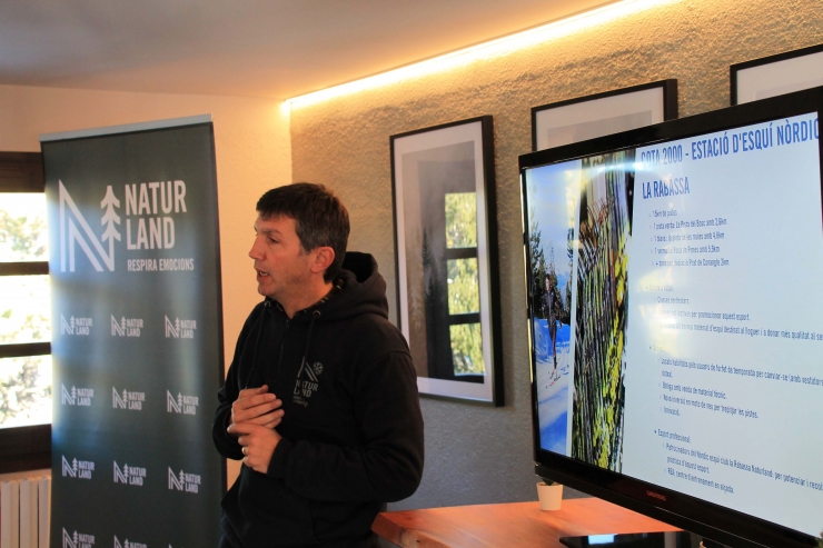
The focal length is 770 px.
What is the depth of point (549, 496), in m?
1.642
